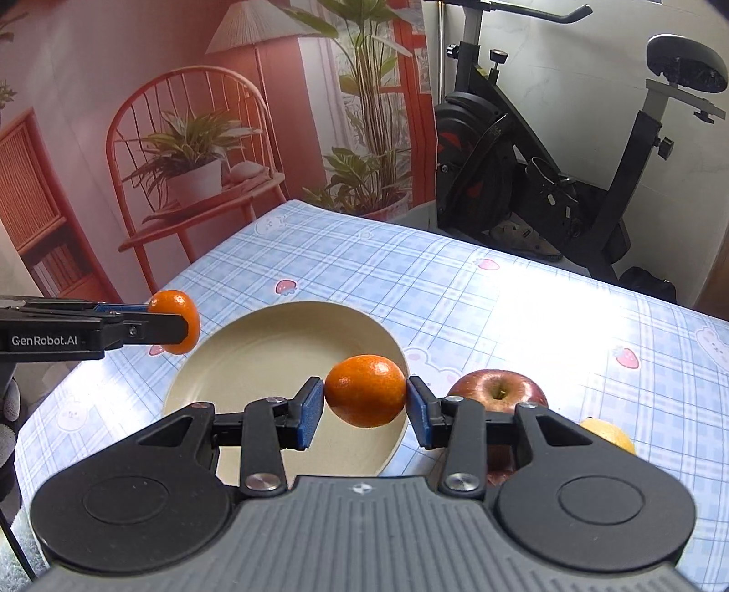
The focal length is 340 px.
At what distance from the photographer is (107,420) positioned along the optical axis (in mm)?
259

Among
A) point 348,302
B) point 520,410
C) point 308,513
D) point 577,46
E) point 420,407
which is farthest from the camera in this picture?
point 577,46

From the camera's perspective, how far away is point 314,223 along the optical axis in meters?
0.482

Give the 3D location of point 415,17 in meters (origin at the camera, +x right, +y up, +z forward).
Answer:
(0.154, 0.800, 0.711)

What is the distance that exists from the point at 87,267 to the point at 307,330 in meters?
0.725

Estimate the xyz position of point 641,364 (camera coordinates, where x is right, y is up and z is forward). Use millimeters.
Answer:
(247, -55, 223)

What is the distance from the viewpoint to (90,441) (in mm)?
241

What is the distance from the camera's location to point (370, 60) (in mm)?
747

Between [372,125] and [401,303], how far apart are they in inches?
28.49

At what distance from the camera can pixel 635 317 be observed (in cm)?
26.4

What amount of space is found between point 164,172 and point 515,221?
1.067m

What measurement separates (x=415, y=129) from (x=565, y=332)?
850 mm

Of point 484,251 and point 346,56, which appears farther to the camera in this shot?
point 346,56

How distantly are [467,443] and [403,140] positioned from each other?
100.0 cm

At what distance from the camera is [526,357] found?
0.846 feet

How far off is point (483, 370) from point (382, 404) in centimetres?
9.3

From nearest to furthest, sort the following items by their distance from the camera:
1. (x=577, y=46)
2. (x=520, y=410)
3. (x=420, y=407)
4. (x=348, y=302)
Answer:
(x=520, y=410) → (x=420, y=407) → (x=348, y=302) → (x=577, y=46)

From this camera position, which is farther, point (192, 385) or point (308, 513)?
point (192, 385)

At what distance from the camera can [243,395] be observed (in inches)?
10.30

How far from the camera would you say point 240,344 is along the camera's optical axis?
29.4cm

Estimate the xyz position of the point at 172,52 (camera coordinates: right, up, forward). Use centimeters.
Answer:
(-40.9, 54.0, 51.0)

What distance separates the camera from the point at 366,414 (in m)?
0.131

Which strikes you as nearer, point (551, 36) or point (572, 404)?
point (572, 404)
